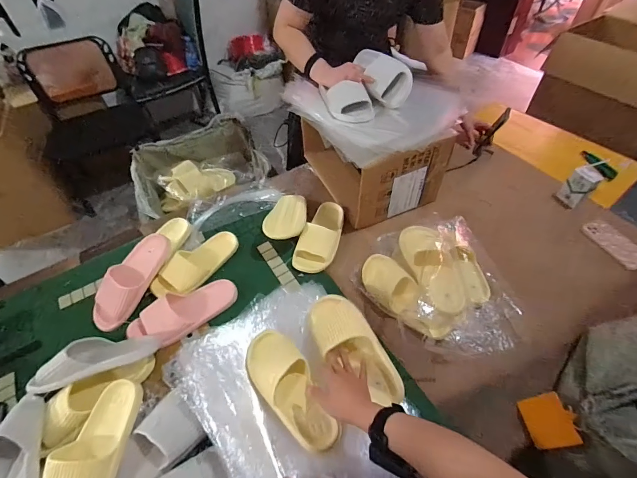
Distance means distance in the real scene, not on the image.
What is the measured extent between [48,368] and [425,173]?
943 millimetres

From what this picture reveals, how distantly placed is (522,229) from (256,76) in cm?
177.0

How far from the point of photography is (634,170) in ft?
3.065

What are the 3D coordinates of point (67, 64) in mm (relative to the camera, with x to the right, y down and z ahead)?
(-1243, -866, 1677)

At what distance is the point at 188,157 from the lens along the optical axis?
1215 millimetres

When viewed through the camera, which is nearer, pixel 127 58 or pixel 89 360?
pixel 89 360

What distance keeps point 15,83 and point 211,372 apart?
74.20 inches

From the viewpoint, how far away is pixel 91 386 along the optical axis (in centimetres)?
68.8

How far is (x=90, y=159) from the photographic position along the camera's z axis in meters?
1.831

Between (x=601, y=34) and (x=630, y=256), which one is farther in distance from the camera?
(x=601, y=34)

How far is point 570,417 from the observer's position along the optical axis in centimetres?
56.8

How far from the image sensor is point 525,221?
1.093 metres

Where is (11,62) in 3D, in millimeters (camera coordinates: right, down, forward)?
(-1499, -864, 1653)

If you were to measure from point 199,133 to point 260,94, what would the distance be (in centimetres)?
104.7

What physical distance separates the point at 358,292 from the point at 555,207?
0.656 metres

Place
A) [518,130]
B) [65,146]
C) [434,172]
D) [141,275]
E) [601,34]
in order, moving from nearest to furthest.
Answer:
[141,275] → [434,172] → [518,130] → [601,34] → [65,146]

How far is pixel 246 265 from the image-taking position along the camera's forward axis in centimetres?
89.3

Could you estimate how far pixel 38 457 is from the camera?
0.591m

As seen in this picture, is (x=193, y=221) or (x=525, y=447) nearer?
(x=525, y=447)

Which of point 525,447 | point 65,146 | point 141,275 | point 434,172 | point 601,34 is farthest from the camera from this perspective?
point 65,146

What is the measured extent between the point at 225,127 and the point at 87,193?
106.5cm

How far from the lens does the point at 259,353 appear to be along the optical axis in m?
0.703

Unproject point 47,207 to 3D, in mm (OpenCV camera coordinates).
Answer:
(-1421, -167, 1773)
